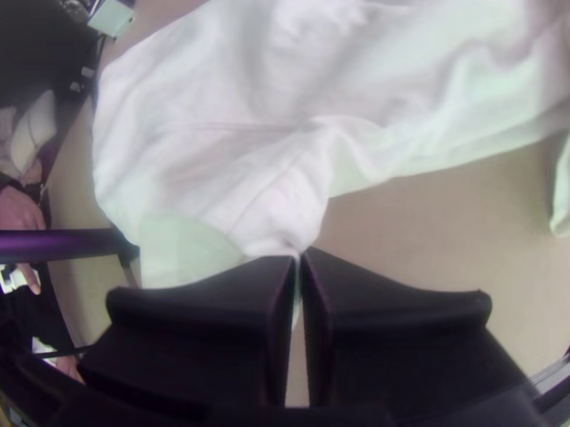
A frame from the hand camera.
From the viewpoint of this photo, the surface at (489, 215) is 12.8 cm away.
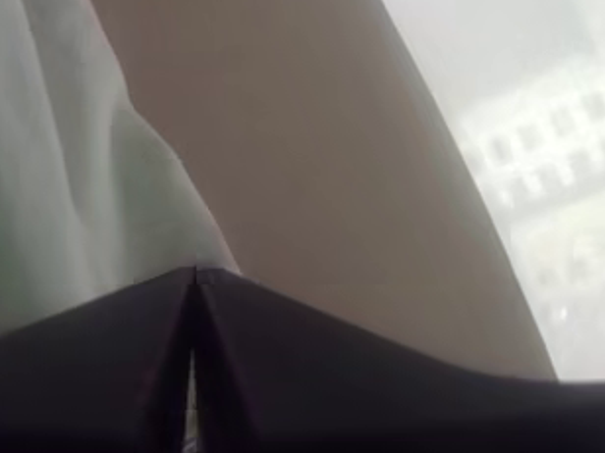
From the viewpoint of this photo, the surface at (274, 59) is 32.9 cm away.
